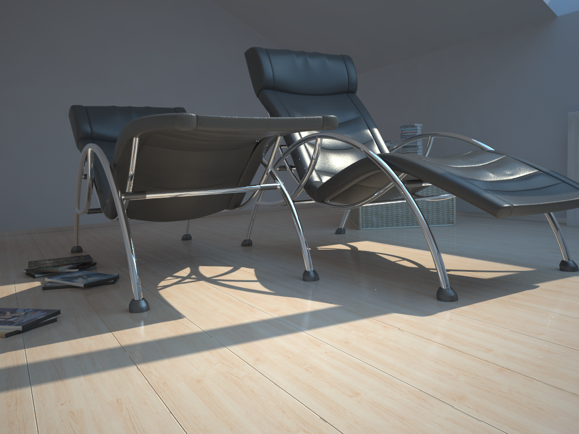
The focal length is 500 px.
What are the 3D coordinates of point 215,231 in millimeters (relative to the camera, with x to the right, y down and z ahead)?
(-613, 120, 4164)

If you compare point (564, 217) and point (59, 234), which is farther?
point (59, 234)

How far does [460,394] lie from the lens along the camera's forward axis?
43.1 inches

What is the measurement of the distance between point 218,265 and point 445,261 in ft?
3.84

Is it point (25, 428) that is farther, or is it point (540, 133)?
point (540, 133)

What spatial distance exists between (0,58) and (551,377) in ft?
15.8

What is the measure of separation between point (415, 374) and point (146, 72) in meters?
4.57

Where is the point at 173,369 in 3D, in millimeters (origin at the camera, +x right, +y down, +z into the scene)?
(-302, 396, 1302)

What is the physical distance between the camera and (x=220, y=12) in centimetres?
536

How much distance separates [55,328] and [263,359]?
2.64 ft

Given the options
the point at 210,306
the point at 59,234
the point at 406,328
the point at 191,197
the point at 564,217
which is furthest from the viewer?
the point at 59,234

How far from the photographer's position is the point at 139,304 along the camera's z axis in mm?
1848

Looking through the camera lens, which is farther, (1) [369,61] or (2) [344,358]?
(1) [369,61]

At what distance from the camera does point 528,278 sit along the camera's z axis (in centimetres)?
209

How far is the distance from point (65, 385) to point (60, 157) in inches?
154

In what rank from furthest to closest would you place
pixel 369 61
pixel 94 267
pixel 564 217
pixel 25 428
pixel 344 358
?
pixel 369 61, pixel 564 217, pixel 94 267, pixel 344 358, pixel 25 428

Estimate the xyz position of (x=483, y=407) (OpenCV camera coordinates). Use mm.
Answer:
(400, 392, 1034)

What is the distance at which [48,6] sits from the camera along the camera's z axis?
4.54 m

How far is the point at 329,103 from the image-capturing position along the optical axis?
10.5 feet

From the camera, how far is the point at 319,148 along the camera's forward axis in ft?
8.15

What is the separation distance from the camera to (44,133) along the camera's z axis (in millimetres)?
4591

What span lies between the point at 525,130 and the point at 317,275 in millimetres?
2580

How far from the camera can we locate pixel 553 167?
375 cm
